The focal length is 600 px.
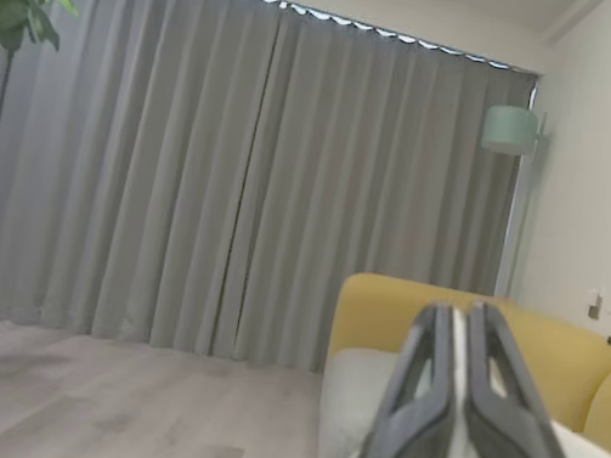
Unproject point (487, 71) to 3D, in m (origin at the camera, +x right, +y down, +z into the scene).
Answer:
(1.072, -0.948, 3.472)

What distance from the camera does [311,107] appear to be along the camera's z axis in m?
3.495

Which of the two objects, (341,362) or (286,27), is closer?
(341,362)

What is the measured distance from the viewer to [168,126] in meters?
3.509

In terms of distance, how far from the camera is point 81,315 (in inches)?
137.59

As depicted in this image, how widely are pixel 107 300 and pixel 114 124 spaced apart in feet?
3.073

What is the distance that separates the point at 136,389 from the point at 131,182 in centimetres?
126.4

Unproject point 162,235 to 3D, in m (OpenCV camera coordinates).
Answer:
(-0.744, 0.042, 3.498)

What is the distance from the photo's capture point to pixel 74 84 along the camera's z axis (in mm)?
3526

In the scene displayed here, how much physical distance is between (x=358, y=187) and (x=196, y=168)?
0.881m

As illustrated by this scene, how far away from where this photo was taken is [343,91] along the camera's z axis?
349.0 centimetres

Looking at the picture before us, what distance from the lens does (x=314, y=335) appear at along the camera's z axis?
3.474 m

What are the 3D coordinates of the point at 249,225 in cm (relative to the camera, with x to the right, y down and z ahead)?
(-29.1, -1.4, 349.4)

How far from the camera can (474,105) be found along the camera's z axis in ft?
11.374

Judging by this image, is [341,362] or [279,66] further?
[279,66]

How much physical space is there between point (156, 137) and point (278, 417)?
5.690 ft

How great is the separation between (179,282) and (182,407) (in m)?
1.084

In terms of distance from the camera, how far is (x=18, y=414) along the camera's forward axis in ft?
7.149

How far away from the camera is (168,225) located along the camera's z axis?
3501 mm

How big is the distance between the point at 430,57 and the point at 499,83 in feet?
1.438
